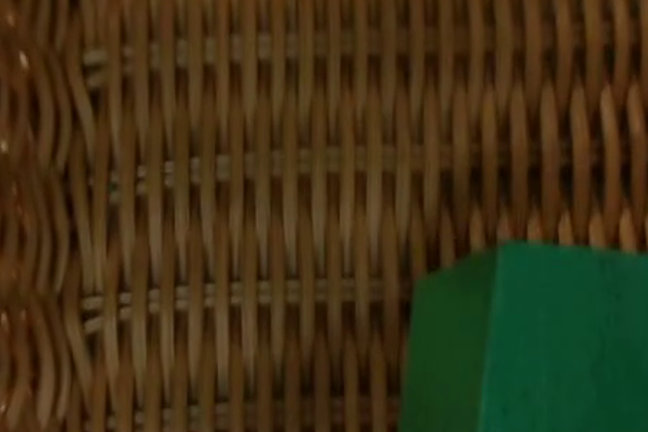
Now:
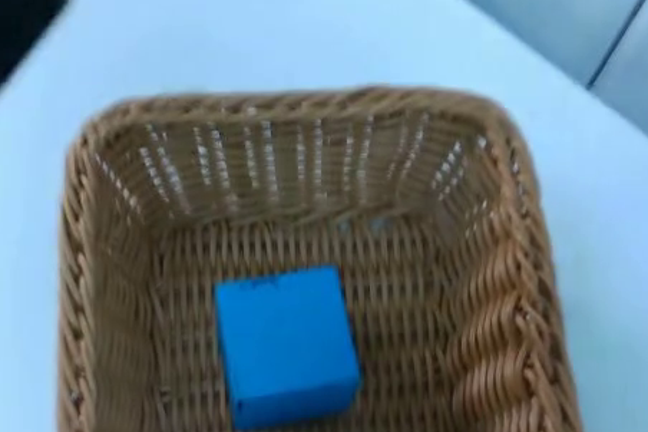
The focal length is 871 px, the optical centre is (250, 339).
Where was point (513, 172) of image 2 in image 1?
out of view
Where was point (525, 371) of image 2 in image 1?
out of view
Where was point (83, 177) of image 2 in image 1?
out of view
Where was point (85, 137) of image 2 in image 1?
out of view
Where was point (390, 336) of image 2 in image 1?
out of view
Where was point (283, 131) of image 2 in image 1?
out of view
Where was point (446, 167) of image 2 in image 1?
out of view
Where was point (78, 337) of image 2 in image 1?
out of view
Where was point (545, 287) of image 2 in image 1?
out of view
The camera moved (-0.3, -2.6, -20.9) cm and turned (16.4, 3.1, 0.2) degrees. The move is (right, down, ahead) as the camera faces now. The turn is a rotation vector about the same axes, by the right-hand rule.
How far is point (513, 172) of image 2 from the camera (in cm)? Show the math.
Match in image 1: out of view, so can't triangulate
Depth ≈ 36.6 cm
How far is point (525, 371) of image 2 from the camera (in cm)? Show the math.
Match in image 1: out of view, so can't triangulate
Depth ≈ 34.3 cm
